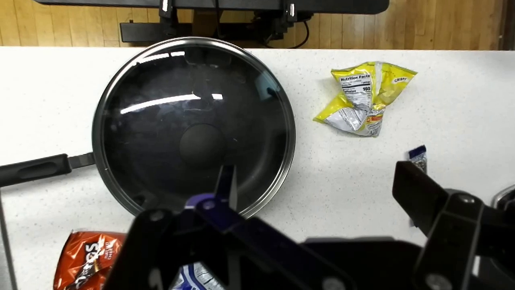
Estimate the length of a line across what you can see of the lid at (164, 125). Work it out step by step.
Physical size ≈ 27.5 cm
Opposite edges: (94, 124), (294, 127)
Size in pixels = sqrt((294 - 94)^2 + (127 - 124)^2) = 200 px
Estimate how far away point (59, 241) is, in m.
0.451
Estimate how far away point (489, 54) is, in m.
0.580
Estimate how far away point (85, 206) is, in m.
0.452
